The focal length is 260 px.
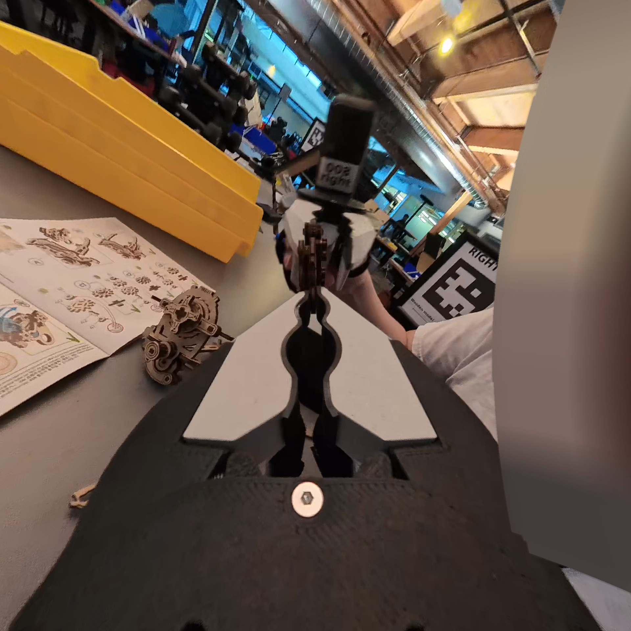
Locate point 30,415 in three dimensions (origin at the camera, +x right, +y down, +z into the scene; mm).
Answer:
(-150, 52, 139)

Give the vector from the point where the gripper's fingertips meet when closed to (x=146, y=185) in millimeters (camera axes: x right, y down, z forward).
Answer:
(-202, -140, 163)

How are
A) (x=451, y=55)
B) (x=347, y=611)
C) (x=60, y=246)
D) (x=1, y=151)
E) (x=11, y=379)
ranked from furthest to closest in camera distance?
(x=451, y=55)
(x=1, y=151)
(x=60, y=246)
(x=11, y=379)
(x=347, y=611)

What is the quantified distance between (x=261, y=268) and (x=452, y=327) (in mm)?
327

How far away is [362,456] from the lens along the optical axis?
2.72 inches

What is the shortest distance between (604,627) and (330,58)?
253.39 inches

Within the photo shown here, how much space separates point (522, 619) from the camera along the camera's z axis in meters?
0.038

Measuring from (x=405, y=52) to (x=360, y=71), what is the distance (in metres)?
0.830

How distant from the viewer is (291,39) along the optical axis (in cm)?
463.5

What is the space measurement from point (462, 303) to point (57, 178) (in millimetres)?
836

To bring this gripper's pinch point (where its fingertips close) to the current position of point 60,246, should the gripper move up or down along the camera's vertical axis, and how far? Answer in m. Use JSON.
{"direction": "up", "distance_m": 0.045}

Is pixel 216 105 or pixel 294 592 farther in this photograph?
pixel 216 105

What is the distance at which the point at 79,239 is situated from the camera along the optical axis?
24.9 cm

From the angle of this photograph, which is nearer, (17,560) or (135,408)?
(17,560)

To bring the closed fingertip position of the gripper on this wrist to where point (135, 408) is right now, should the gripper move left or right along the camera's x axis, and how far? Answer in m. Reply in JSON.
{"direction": "left", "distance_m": 0.118}

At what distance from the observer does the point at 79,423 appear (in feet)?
0.492

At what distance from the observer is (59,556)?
0.113 m

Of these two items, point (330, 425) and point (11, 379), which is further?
point (11, 379)

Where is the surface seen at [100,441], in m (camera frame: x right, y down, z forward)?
(-0.122, 0.071, 0.150)

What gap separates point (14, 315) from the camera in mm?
163

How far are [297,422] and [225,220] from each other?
0.888ft

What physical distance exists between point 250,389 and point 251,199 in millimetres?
523

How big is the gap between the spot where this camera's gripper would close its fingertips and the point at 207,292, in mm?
94

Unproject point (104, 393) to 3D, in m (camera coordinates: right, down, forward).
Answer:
(-0.135, 0.050, 0.169)

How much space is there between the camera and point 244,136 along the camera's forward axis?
2123 mm

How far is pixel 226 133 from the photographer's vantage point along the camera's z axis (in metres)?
0.931

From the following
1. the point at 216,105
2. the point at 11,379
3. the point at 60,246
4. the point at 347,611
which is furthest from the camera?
the point at 216,105
